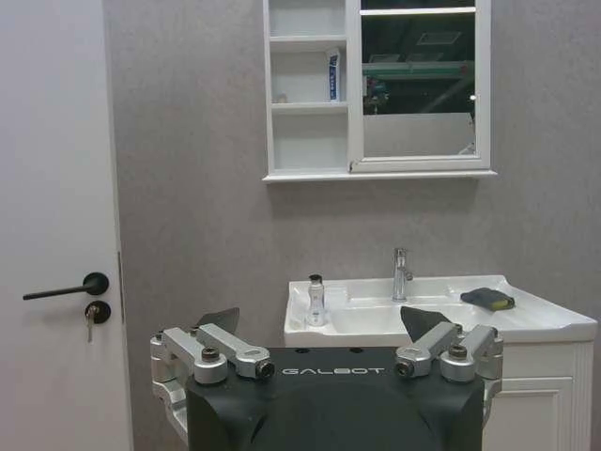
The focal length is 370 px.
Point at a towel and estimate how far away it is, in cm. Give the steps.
Location: (488, 299)
Edges: (463, 292), (513, 306)
Size in the image = √((513 − 463)² + (306 − 292)²) = 52 px
Real size ≈ 15.4 cm
Depth = focal length × real size ÷ size in the image = 370 × 15.4 ÷ 52 = 109.6 cm
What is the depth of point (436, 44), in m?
1.164
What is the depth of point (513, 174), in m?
1.267
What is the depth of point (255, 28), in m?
1.222
